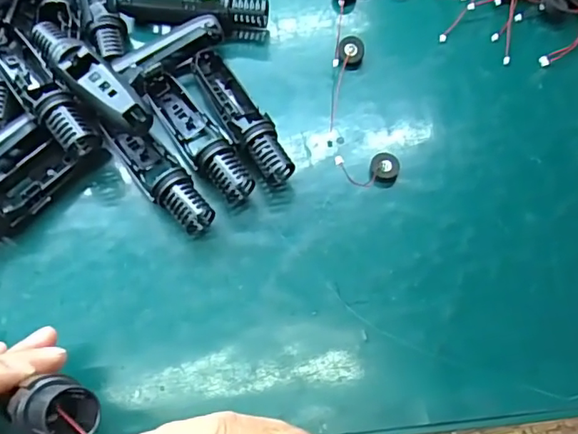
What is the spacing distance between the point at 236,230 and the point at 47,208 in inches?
5.44

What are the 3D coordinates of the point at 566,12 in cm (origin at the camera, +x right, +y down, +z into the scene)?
(22.9, -16.8, 44.8)

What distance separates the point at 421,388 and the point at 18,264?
0.278 m

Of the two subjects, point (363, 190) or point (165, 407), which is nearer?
point (165, 407)

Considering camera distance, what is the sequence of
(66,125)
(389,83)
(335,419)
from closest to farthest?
(335,419), (66,125), (389,83)

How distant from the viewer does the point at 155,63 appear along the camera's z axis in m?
0.408

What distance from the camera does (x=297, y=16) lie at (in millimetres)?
459

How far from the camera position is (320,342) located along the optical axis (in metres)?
0.350

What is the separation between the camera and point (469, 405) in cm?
33.1

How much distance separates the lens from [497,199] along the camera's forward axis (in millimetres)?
388

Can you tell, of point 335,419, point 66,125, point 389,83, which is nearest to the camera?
point 335,419

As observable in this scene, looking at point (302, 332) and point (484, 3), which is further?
point (484, 3)

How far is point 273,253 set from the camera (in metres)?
0.375

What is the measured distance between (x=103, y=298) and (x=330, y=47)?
0.857 ft

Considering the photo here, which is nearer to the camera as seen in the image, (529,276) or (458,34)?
(529,276)

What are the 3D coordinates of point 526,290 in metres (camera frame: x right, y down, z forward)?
(0.159, 0.050, 0.366)

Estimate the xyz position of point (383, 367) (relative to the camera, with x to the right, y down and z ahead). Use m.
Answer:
(0.059, 0.094, 0.342)

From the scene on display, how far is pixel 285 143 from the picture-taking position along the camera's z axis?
408mm

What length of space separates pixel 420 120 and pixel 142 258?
229mm

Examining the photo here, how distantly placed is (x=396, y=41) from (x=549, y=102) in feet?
0.424

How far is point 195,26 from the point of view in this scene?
1.345 feet

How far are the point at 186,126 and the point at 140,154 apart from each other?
0.132 ft

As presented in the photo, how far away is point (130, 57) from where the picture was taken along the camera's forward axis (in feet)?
1.323
